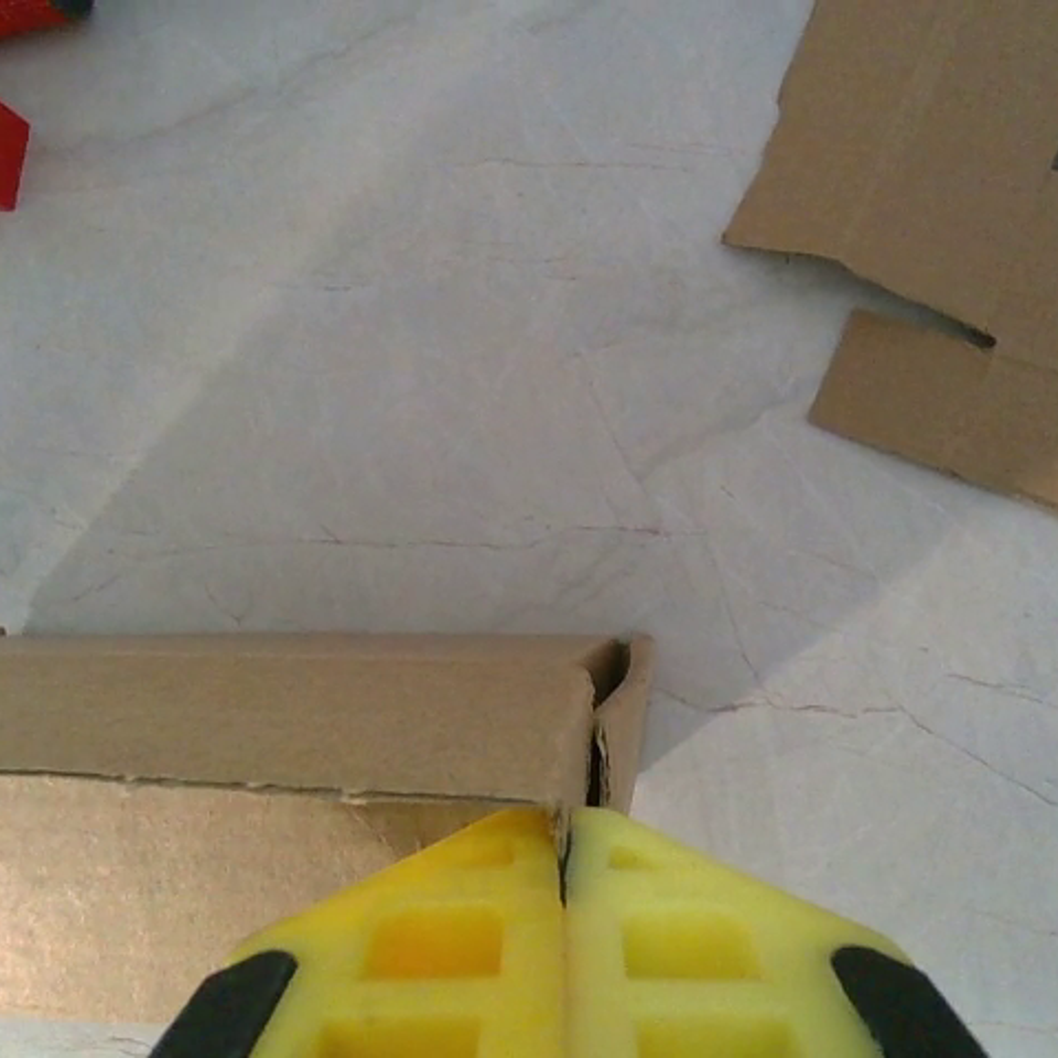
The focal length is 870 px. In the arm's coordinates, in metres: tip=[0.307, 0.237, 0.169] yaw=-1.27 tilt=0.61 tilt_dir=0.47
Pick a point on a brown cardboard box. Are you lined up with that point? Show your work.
Brown cardboard box: at (84, 814)
Going straight down, the gripper lands at: (624, 736)
Error right in the picture ≈ -0.059 m
Error up in the picture ≈ 0.004 m
Picture right, in the arm's axes = (cos(yaw), sin(yaw)) = (cos(-1.27), sin(-1.27)) = (0.296, -0.955)
Picture up, in the arm's axes = (-sin(yaw), cos(yaw)) = (0.955, 0.296)
Move = error right × picture right + error up × picture up = -0.059 × (0.296, -0.955) + 0.004 × (0.955, 0.296) = (-0.014, 0.058) m
New position = tip + move = (0.307, 0.237) + (-0.014, 0.058) = (0.293, 0.295) m
Length of the move = √((-0.014)² + 0.058²) = 0.060 m
Lined up (within 0.02 m)? 0.060 ≥ 0.02, so no
